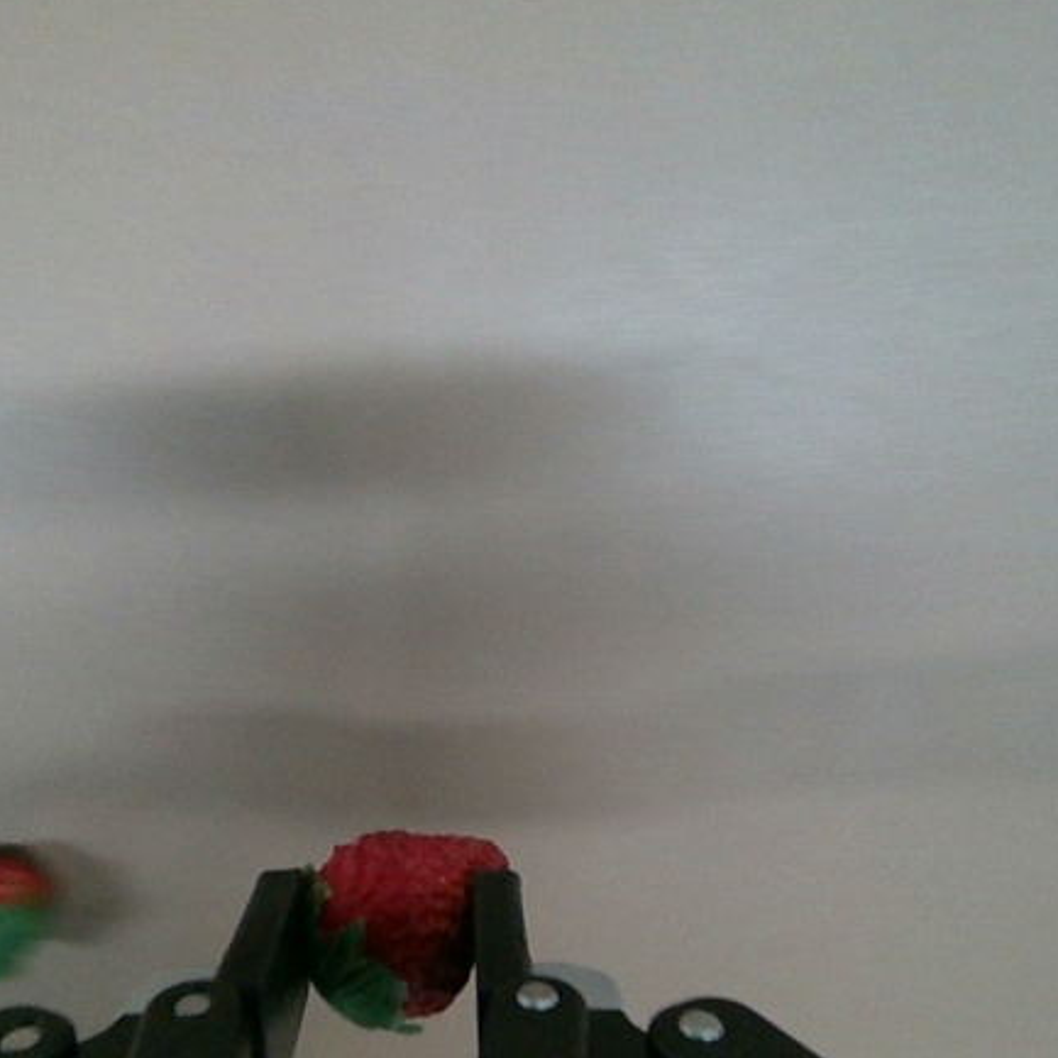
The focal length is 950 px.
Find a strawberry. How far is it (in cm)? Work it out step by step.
Pixel: (392, 890)
Edge pixels: (399, 1030), (414, 835)
Apparent size = √((414 - 399)² + (1030 - 835)²) = 196 px
Real size ≈ 2.9 cm
Depth = focal length · real size / apparent size = 950 · 2.9 / 196 = 14.1 cm
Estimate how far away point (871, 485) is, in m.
0.225
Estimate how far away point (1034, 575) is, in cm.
22.5
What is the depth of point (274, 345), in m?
0.232
